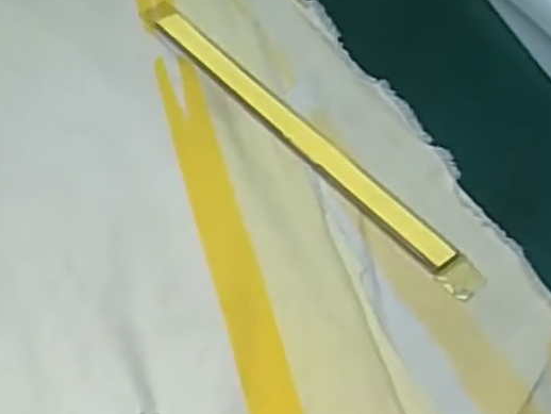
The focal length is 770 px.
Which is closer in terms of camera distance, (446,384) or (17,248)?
(446,384)

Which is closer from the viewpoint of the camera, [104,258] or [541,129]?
[104,258]

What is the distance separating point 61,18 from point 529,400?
269 millimetres

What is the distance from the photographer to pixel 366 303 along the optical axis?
277 millimetres

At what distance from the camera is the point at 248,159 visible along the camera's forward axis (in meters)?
0.318

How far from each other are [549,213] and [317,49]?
12.9 cm

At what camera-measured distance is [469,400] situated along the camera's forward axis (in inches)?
9.98

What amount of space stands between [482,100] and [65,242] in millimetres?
184

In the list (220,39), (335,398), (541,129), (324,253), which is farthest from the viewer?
(220,39)

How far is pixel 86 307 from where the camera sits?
28.1 centimetres

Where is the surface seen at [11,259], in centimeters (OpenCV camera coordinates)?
(-10.0, 2.0, 29.6)

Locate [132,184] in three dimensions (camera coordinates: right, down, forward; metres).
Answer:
(-0.058, -0.009, 0.314)

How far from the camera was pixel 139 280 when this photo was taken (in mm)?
287

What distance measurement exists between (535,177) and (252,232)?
0.116m

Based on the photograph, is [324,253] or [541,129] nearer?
[324,253]

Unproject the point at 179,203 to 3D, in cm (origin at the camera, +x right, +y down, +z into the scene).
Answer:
(-3.8, -0.1, 30.7)

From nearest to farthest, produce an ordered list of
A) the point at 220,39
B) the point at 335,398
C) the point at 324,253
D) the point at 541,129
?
the point at 335,398 < the point at 324,253 < the point at 541,129 < the point at 220,39

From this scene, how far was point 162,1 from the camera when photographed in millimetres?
378

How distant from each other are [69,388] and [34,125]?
0.410ft

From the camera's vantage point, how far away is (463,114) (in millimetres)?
330

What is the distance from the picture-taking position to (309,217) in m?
0.300

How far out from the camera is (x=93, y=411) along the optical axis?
0.258 m
